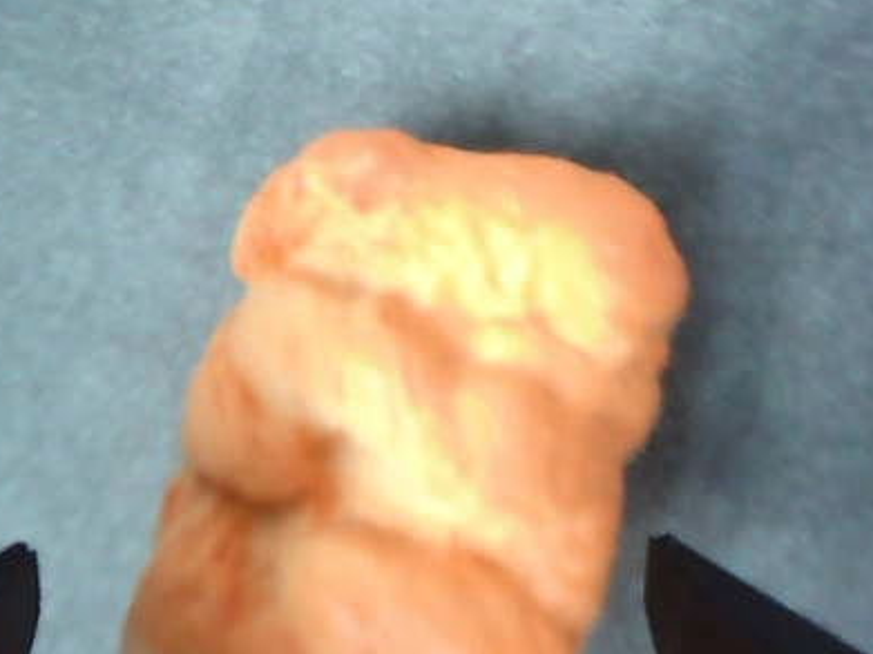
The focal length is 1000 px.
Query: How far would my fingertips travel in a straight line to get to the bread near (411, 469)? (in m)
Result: approx 0.020 m
